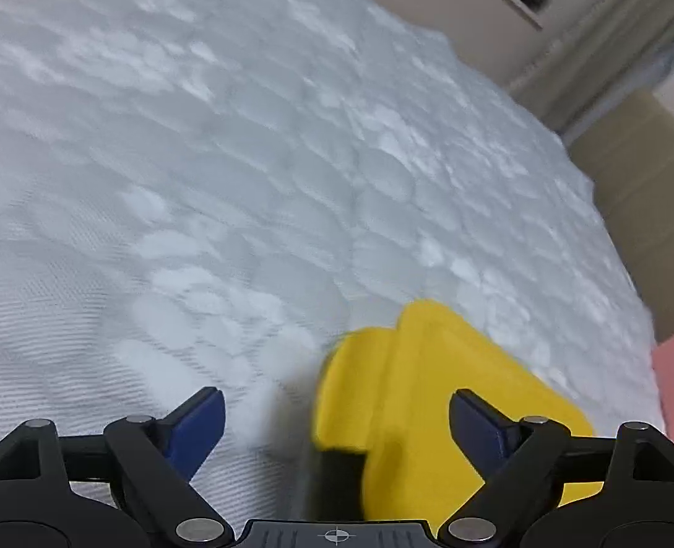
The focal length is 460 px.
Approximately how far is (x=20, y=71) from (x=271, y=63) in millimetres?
284

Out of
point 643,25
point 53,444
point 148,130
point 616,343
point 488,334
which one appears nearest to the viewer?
point 53,444

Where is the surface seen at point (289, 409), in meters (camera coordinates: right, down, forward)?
(-0.026, 0.074, 0.246)

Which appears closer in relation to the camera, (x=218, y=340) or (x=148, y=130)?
(x=218, y=340)

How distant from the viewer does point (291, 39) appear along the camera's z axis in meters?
0.560

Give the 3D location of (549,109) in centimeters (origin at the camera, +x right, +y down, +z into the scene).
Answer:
(92.6, -72.1, 178.7)

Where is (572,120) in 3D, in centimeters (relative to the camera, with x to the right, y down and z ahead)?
(104.3, -68.5, 178.5)

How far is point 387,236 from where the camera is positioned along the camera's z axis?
0.404m

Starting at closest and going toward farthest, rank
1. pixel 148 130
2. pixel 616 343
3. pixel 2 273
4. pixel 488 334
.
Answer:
pixel 2 273 < pixel 148 130 < pixel 488 334 < pixel 616 343

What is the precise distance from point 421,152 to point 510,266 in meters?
0.173

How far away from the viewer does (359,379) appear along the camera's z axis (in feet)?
0.640

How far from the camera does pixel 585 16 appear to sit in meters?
1.531

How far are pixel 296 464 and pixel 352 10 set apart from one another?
0.867 meters

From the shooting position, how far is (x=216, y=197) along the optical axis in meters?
0.312

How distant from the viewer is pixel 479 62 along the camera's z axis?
1.817m

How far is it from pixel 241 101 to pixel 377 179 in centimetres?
15.2

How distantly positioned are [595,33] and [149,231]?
6.579ft

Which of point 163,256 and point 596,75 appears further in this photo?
point 596,75

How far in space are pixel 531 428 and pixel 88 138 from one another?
1.014ft

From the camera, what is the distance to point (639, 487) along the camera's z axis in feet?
0.208

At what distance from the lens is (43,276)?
8.16 inches

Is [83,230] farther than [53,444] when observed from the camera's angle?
Yes

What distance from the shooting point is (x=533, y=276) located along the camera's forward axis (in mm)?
525
